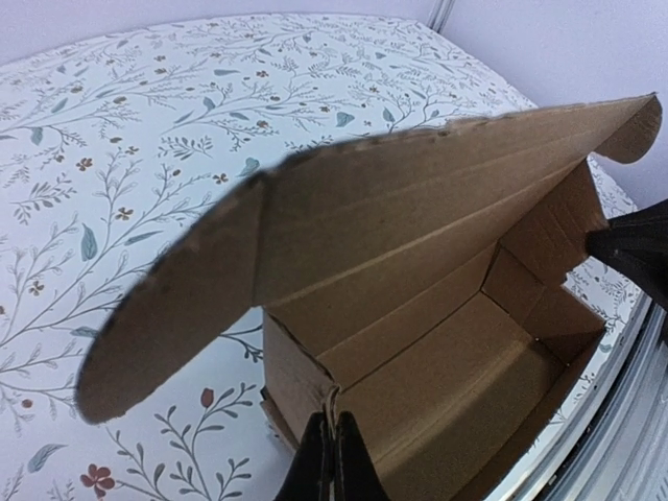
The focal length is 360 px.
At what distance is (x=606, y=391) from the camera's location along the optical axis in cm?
23.4

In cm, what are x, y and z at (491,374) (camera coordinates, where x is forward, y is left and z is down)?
(21.4, -10.9, 8.7)

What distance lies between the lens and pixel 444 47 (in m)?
0.628

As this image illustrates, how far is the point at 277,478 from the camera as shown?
16.2cm

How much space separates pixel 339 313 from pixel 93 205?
0.740 feet

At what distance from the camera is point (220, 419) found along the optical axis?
174 mm

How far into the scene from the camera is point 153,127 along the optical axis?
300 mm

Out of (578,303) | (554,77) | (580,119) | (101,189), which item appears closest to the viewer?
(580,119)

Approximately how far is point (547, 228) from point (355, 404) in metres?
0.151

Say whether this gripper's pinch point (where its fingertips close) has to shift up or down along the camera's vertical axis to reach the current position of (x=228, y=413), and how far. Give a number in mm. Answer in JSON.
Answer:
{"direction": "down", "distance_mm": 41}

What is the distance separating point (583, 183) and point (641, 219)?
0.037 m

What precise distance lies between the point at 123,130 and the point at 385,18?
24.70 inches

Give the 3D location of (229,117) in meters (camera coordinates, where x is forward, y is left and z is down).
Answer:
(0.330, 0.101, -0.127)

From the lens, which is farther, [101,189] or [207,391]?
[101,189]

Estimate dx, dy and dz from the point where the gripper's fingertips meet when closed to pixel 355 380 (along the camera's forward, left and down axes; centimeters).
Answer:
(10.3, -1.4, 2.6)

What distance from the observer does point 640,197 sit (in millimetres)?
460

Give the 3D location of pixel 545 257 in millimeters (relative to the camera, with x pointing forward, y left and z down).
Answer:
(195, -134, 8)

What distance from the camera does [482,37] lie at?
2.183ft

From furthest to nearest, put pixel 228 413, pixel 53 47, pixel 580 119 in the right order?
pixel 53 47
pixel 228 413
pixel 580 119

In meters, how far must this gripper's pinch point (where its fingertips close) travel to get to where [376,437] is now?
0.106

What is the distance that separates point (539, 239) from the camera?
0.625 ft

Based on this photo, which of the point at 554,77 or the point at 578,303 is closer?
the point at 578,303

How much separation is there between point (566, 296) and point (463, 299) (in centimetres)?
7.4

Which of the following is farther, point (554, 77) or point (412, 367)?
point (554, 77)

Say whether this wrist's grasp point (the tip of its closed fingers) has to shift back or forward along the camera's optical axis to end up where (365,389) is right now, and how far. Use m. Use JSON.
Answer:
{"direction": "forward", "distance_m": 0.104}

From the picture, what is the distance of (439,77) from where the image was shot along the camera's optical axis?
20.09 inches

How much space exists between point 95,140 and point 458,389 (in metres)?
0.367
